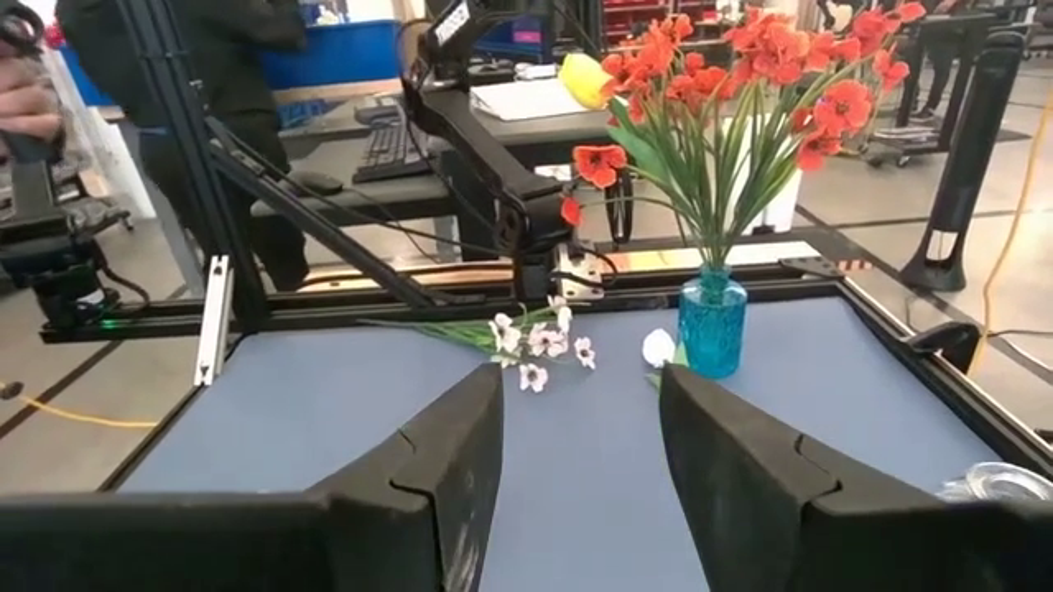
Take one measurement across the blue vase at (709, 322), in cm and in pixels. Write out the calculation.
Real span ≈ 5.9 cm
Endpoints: (678, 321), (742, 325)
Span in the image = √((742 − 678)² + (325 − 321)²) = 64 px
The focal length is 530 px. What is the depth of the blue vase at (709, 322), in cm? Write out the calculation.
Distance = focal length × real span ÷ span in the image = 530 × 5.9 ÷ 64 = 48.9 cm
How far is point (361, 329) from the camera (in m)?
0.65
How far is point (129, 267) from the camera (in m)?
2.81
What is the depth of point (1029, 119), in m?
3.62
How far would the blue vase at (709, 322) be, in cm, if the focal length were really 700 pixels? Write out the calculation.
Distance = focal length × real span ÷ span in the image = 700 × 5.9 ÷ 64 = 64.5 cm
